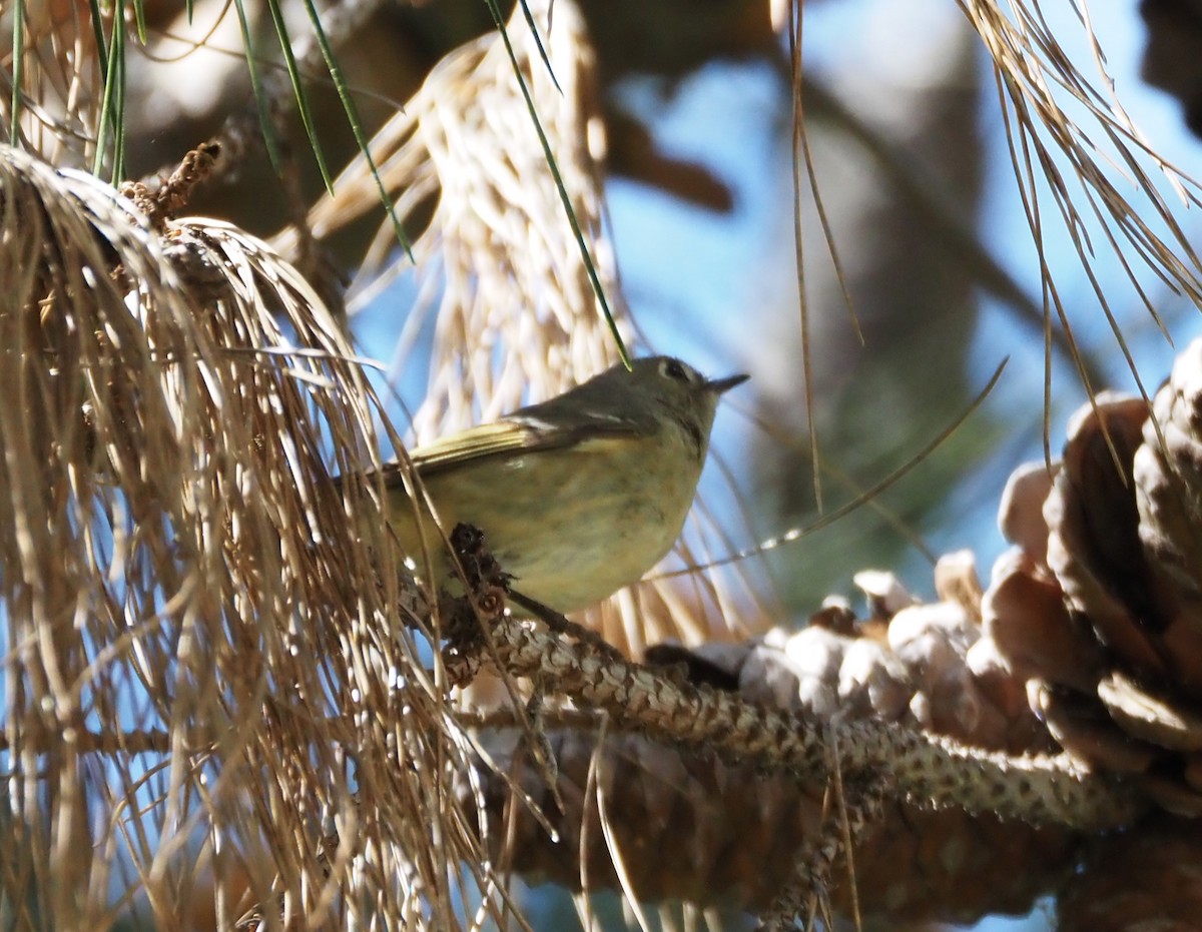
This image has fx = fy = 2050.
the surface at x=507, y=498 range from camera (m): 0.383
the bird range from camera (m): 0.390
the surface at x=579, y=459 distance from the bird at x=566, y=482 (m): 0.007
depth order the surface at x=606, y=34 vs the surface at x=579, y=459 - farther: surface at x=606, y=34
the surface at x=959, y=504 depth estimate (m): 0.437
